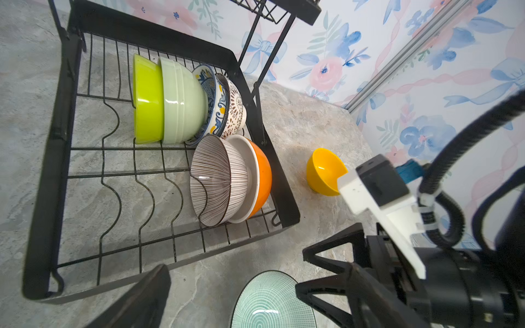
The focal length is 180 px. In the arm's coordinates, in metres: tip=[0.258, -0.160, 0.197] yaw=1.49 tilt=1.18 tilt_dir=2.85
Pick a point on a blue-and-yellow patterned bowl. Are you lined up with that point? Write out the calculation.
Blue-and-yellow patterned bowl: pixel (205, 71)
Spot straight below the gripper: (190, 297)
Error right in the image ≈ -0.059 m (measured in the arm's xy plane; from this camera angle, the point appears right of the landing spot)
Error up in the image ≈ 0.267 m
Image right, in the arm's axes = (cos(yaw), sin(yaw)) = (cos(1.49), sin(1.49)) = (0.081, 0.997)
Image up, in the arm's axes = (-sin(yaw), cos(yaw)) = (-0.997, 0.081)
Move = error right × image right + error up × image up = -0.059 × (0.081, 0.997) + 0.267 × (-0.997, 0.081) = (-0.271, -0.037) m
Target = tip + move = (0.258, -0.160) + (-0.271, -0.037) = (-0.013, -0.197) m
Length of the move = √((-0.271)² + (-0.037)²) = 0.274 m
Lined up (within 0.02 m)? 0.274 ≥ 0.02, so no
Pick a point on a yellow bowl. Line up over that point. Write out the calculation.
Yellow bowl: pixel (325, 166)
Spot straight below the gripper: (190, 297)
Error right in the image ≈ 0.255 m
Error up in the image ≈ 0.252 m
Image right, in the arm's axes = (cos(yaw), sin(yaw)) = (cos(1.49), sin(1.49)) = (0.081, 0.997)
Image up, in the arm's axes = (-sin(yaw), cos(yaw)) = (-0.997, 0.081)
Move = error right × image right + error up × image up = 0.255 × (0.081, 0.997) + 0.252 × (-0.997, 0.081) = (-0.231, 0.275) m
Target = tip + move = (0.258, -0.160) + (-0.231, 0.275) = (0.027, 0.115) m
Length of the move = √((-0.231)² + 0.275²) = 0.359 m
Lined up before the move (within 0.02 m)? 0.359 ≥ 0.02, so no
